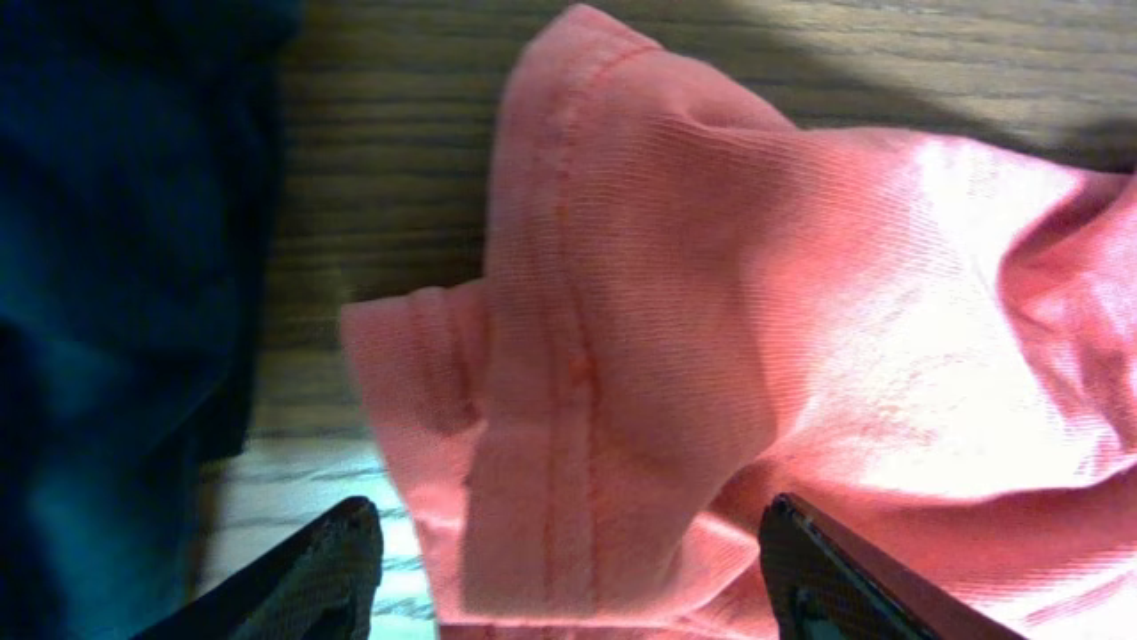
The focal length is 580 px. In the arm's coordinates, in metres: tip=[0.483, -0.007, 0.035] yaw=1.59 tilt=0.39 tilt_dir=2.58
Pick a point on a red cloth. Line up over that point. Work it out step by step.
Red cloth: at (784, 308)
Spot straight below the gripper: (566, 525)
Error right in the image ≈ 0.039 m
Error up in the image ≈ 0.035 m
Image right, in the arm's axes = (cos(yaw), sin(yaw)) = (cos(1.59), sin(1.59)) = (-0.019, 1.000)
Image up, in the arm's axes = (-sin(yaw), cos(yaw)) = (-1.000, -0.019)
Move = error right × image right + error up × image up = 0.039 × (-0.019, 1.000) + 0.035 × (-1.000, -0.019) = (-0.036, 0.038) m
Target = tip + move = (0.483, -0.007) + (-0.036, 0.038) = (0.447, 0.031) m
Distance to move = √((-0.036)² + 0.038²) = 0.052 m
Lined up already (within 0.02 m)? 0.052 ≥ 0.02, so no
